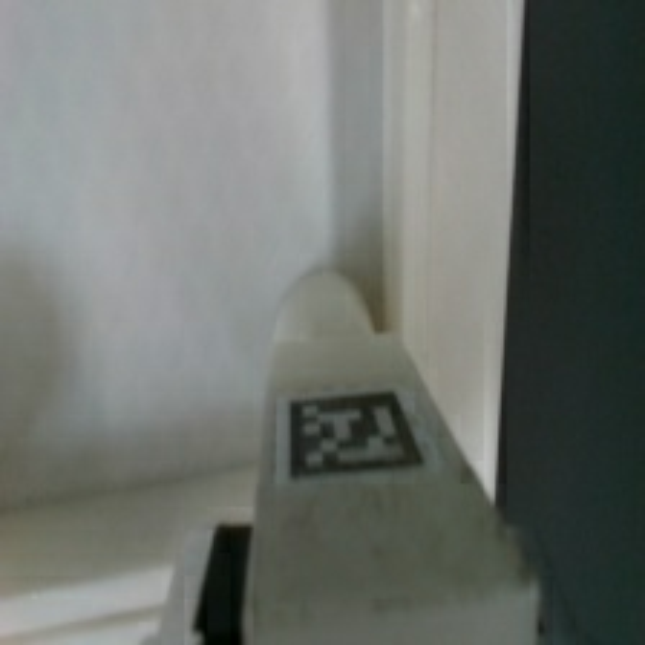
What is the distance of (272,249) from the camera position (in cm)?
13.4

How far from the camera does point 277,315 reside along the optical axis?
13.8 centimetres

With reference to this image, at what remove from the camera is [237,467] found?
147mm

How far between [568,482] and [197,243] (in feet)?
0.453

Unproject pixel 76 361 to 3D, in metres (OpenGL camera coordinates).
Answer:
(-0.074, -0.007, -0.135)

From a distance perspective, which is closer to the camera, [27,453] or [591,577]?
[27,453]

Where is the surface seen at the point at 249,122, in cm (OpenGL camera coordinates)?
(-2.2, 3.0, -12.6)

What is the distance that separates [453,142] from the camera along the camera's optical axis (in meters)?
0.108

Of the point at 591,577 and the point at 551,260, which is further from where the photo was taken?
the point at 591,577

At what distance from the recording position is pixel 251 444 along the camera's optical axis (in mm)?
146

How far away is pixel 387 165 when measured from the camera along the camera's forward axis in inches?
5.14

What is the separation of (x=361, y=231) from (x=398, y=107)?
0.028 m

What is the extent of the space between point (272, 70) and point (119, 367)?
0.067 meters

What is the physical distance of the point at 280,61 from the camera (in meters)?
0.124

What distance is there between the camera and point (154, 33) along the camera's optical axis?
0.119 m

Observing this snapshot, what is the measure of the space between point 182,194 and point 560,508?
145 mm

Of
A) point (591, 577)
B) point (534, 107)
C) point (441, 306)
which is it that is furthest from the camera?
point (591, 577)

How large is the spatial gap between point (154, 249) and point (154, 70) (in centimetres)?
2.8

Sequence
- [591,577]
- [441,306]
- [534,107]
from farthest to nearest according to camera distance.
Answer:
[591,577], [534,107], [441,306]

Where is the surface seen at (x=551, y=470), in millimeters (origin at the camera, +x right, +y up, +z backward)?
(81, -31, -164)

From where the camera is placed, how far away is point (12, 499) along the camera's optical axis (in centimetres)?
14.0

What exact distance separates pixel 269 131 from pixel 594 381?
0.399 feet
